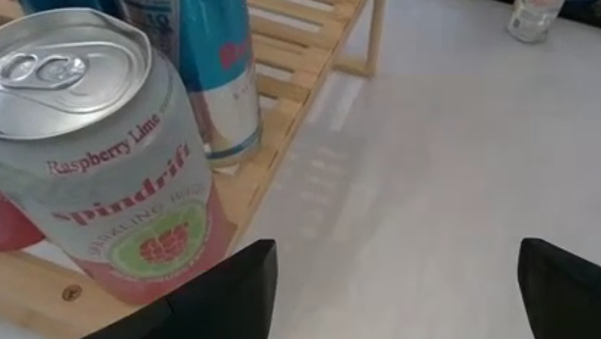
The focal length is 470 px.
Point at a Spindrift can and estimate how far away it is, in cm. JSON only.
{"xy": [82, 158], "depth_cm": 12.6}
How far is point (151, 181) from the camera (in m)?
0.145
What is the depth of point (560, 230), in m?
0.455
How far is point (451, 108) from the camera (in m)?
0.537
